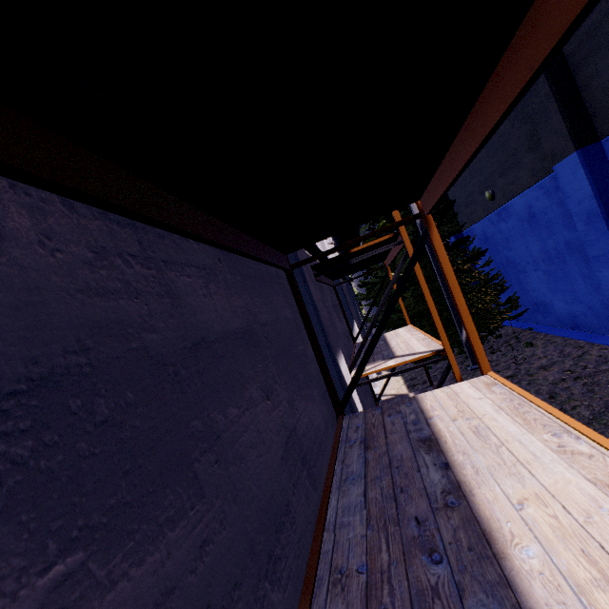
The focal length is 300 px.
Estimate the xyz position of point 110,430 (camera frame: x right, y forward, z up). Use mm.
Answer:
(-610, 959, -397)

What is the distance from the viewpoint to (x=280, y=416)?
2266 mm

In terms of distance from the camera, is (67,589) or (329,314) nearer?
(67,589)

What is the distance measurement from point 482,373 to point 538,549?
2496 mm

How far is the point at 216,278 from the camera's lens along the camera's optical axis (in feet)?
6.78

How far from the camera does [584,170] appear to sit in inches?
279

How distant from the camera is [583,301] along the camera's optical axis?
945 centimetres

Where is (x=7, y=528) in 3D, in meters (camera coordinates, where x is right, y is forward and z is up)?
(-0.64, 0.66, -0.48)

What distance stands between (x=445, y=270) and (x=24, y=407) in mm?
3706

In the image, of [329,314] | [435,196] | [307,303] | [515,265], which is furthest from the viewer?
[515,265]

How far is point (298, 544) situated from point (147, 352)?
1.52 meters

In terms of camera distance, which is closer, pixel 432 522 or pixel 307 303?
pixel 432 522

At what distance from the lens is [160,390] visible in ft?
4.00

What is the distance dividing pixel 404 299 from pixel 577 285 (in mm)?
6630

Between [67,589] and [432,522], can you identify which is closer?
[67,589]

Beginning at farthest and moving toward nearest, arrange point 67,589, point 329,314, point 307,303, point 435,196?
1. point 329,314
2. point 307,303
3. point 435,196
4. point 67,589

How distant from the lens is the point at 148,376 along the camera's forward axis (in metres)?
1.19

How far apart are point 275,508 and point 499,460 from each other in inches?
58.3

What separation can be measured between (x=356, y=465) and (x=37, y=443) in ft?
7.71

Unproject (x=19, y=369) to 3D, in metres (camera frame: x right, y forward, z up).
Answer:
(-0.73, 0.78, -0.17)

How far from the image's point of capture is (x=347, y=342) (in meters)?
8.79

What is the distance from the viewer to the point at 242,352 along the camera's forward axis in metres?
2.04

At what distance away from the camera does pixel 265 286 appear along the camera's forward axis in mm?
3049
